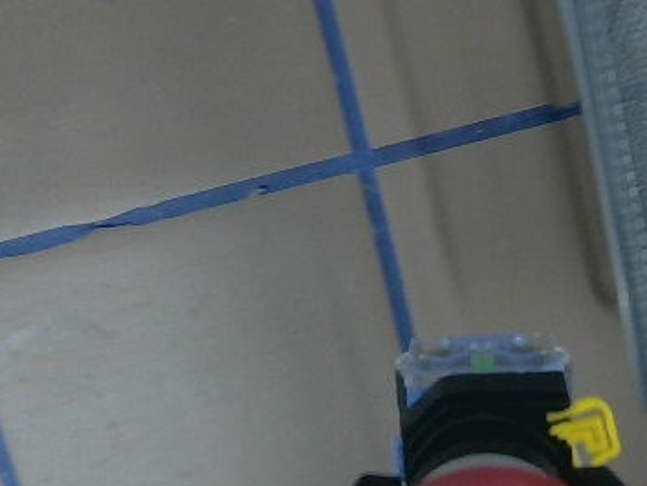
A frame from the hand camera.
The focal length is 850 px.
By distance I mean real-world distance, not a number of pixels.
Could you work out the distance between pixel x=374, y=382 and pixel x=394, y=118? 14.9 cm
How far into the scene is pixel x=219, y=430, counting from the camera? 49.6 cm
Estimate the real-world distance between pixel x=70, y=138 and pixel x=219, y=430. 18.1 cm
So how far away from us is pixel x=88, y=39 in this picture? 45.8 cm
What's the depth of pixel x=343, y=327 in this frame? 47.8 cm
Give me the depth of pixel x=70, y=138. 47.0 cm
How far does pixel x=394, y=118 lie from the point of view of this shot? 45.1 cm
What's the distance to pixel x=325, y=30 from the camera position? 44.5 cm
